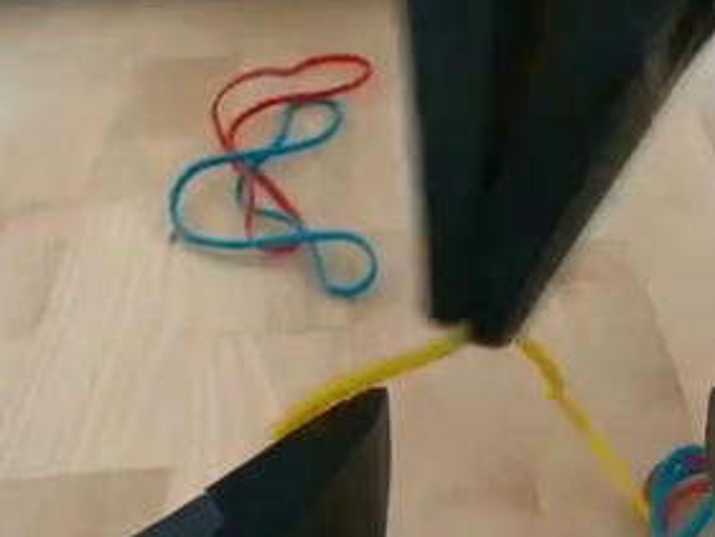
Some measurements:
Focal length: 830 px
> How do the spot at pixel (446, 245) and the spot at pixel (176, 456) compare, which is closer to the camera?
the spot at pixel (446, 245)
> How far does the camera sit from the spot at pixel (283, 148)?
32.0 cm
> Depth estimate for the spot at pixel (141, 413), please.
23.4 cm
> is the spot at pixel (405, 199) nearer to camera compared to the spot at pixel (21, 482)
(yes/no)
no
